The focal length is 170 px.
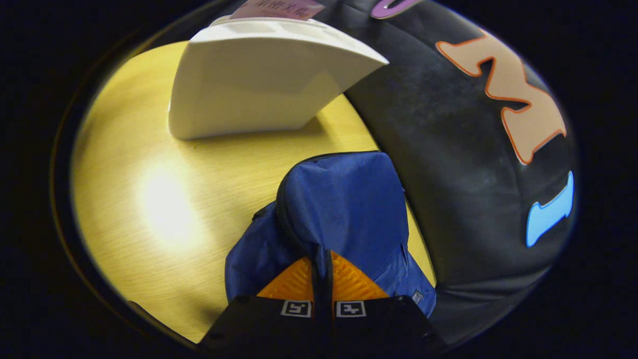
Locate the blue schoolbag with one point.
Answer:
[342, 201]

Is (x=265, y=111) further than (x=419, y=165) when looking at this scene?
No

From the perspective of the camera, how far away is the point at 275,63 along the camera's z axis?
0.11 m

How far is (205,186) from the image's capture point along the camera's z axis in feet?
0.46

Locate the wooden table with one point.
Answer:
(147,211)

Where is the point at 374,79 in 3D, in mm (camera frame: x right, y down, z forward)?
(129, -276, 323)

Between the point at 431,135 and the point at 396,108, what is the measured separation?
4.12 inches

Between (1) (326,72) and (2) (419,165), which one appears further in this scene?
(2) (419,165)

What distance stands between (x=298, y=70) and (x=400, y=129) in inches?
11.85

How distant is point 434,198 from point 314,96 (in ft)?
1.16

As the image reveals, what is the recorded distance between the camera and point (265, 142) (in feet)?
0.68

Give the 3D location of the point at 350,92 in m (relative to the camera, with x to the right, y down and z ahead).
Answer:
(0.082, -0.265, 0.392)

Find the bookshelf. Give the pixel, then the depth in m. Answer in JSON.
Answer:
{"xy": [252, 86], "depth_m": 0.126}

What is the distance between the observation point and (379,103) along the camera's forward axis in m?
0.35

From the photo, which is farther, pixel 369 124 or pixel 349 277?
pixel 369 124

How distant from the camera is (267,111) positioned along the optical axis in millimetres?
178

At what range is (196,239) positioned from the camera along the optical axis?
11.3 centimetres

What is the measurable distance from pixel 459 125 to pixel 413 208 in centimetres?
27.2

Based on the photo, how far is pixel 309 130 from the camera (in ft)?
0.89

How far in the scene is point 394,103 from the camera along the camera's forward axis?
32.2 cm
